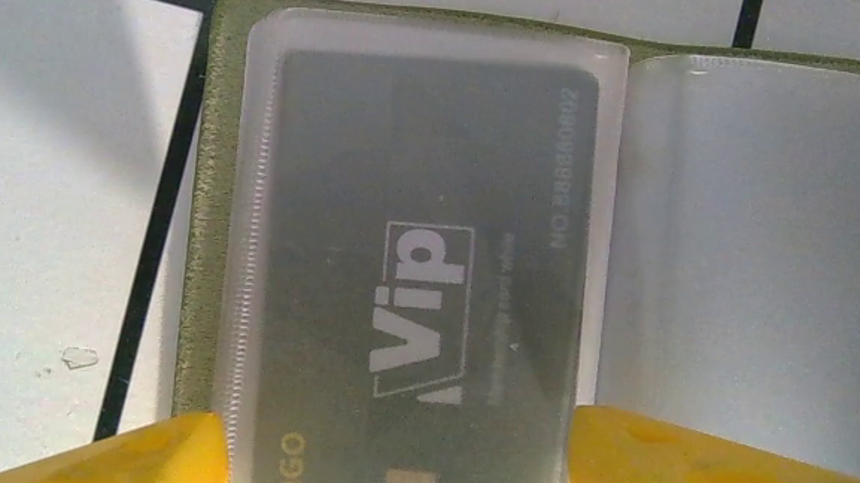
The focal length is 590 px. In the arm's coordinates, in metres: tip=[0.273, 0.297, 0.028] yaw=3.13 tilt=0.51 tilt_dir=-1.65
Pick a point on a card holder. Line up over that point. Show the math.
Card holder: pixel (726, 249)
Where the gripper would land: (393, 428)
Gap right in the image ≈ 0.064 m
Gap up in the image ≈ 0.029 m
Image right, in the arm's axes = (cos(yaw), sin(yaw)) = (cos(3.13), sin(3.13)) = (-1.000, 0.012)
Image up, in the arm's axes = (-sin(yaw), cos(yaw)) = (-0.012, -1.000)
Move = gap right · image right + gap up · image up = 0.064 · (-1.000, 0.012) + 0.029 · (-0.012, -1.000) = (-0.064, -0.028) m
Target = tip + move = (0.273, 0.297) + (-0.064, -0.028) = (0.209, 0.269) m
Distance to move = √((-0.064)² + (-0.028)²) = 0.070 m
Lined up before moving (within 0.02 m)? 0.070 ≥ 0.02, so no
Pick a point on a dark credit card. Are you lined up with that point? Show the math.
Dark credit card: pixel (421, 309)
Where the gripper would land: (393, 428)
Gap right in the image ≈ 0.005 m
Gap up in the image ≈ 0.020 m
Image right, in the arm's axes = (cos(yaw), sin(yaw)) = (cos(3.13), sin(3.13)) = (-1.000, 0.012)
Image up, in the arm's axes = (-sin(yaw), cos(yaw)) = (-0.012, -1.000)
Move = gap right · image right + gap up · image up = 0.005 · (-1.000, 0.012) + 0.020 · (-0.012, -1.000) = (-0.005, -0.020) m
Target = tip + move = (0.273, 0.297) + (-0.005, -0.020) = (0.268, 0.277) m
Distance to move = √((-0.005)² + (-0.020)²) = 0.021 m
Lined up (within 0.02 m)? 0.021 ≥ 0.02, so no
